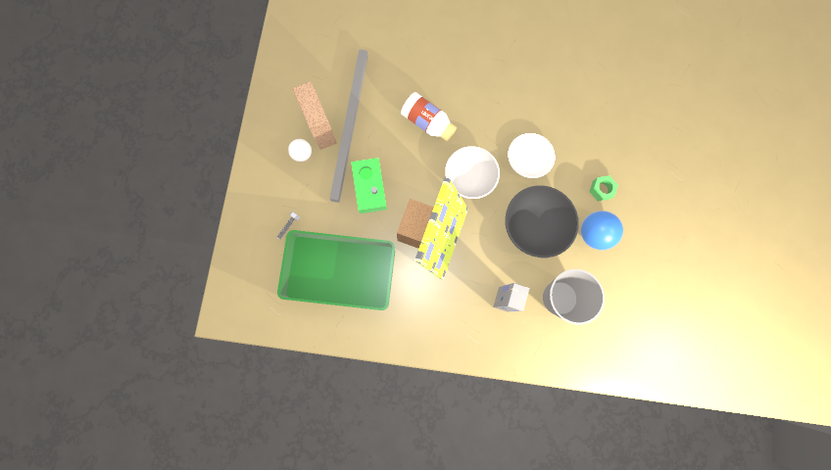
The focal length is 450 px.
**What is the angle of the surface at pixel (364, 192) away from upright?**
90 degrees

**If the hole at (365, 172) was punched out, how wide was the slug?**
0.024 m

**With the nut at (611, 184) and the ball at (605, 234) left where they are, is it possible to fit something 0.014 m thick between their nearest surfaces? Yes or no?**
yes

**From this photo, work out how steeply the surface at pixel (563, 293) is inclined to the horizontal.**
0 degrees

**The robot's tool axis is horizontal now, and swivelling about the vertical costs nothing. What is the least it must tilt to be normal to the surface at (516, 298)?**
89 degrees

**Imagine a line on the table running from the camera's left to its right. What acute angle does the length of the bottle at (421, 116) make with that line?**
37 degrees

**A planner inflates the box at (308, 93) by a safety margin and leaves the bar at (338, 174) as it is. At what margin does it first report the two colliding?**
0.010 m

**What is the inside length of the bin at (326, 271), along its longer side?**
0.171 m

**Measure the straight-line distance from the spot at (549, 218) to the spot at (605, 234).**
0.100 m

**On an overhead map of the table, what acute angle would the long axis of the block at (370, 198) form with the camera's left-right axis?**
80 degrees

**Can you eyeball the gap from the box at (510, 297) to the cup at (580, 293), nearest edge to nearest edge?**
0.040 m

